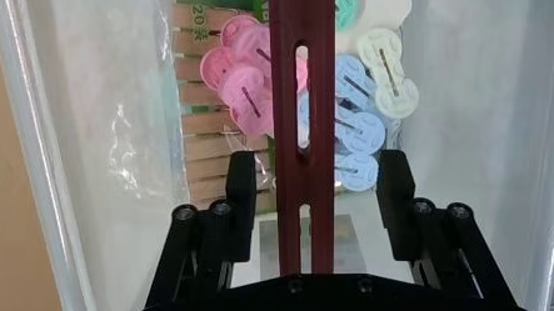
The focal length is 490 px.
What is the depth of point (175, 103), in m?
0.29
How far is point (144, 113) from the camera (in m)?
0.30
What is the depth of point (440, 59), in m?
0.30
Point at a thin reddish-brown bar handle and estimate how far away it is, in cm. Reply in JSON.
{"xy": [302, 6], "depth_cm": 14.5}
